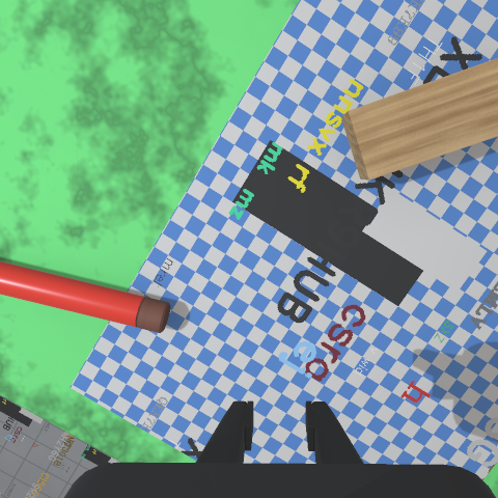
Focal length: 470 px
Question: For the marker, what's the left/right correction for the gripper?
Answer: Should be 109 mm left.

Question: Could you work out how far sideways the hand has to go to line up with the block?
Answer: It comes to 70 mm right.

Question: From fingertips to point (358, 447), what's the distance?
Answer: 132 mm away.

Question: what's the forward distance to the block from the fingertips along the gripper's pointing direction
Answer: Around 76 mm to go.

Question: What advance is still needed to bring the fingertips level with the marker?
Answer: Around 85 mm to go.

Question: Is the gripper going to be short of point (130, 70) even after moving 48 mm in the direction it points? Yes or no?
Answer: yes

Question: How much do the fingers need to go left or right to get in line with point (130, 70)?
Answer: I'd say 73 mm left.

